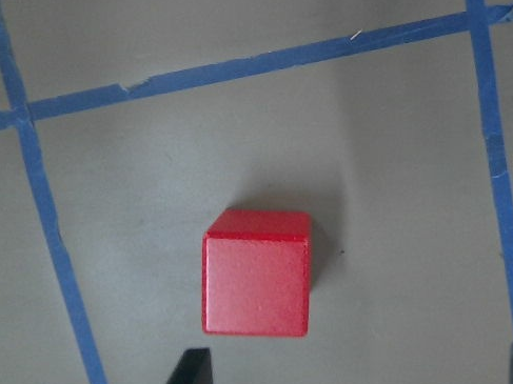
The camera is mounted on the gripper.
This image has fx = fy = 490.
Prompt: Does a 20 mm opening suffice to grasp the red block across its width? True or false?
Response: false

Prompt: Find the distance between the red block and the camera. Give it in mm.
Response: About 227 mm.

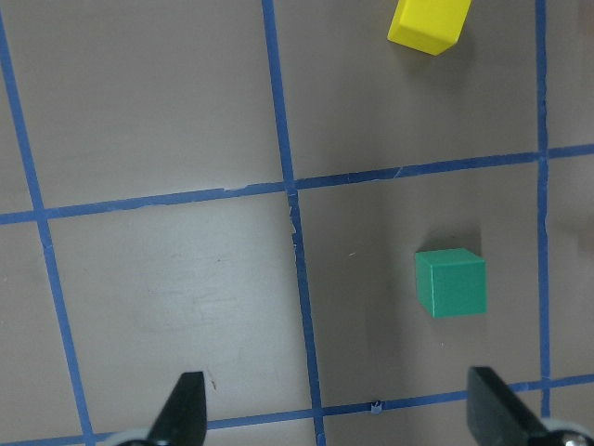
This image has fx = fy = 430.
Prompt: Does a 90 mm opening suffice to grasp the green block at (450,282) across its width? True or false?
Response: true

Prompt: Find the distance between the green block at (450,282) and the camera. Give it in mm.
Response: About 378 mm.

